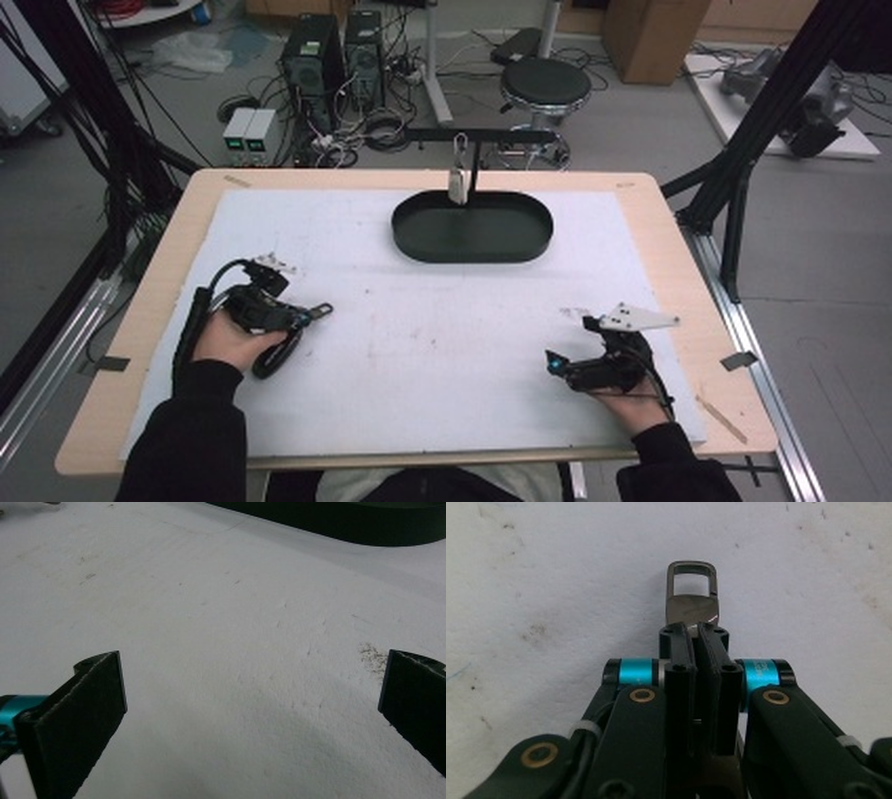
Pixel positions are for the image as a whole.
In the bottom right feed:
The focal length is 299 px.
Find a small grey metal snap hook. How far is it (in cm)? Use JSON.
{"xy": [692, 600], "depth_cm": 11.9}
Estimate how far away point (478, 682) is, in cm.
12.7
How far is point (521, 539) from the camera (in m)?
0.144
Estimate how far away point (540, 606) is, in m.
0.137
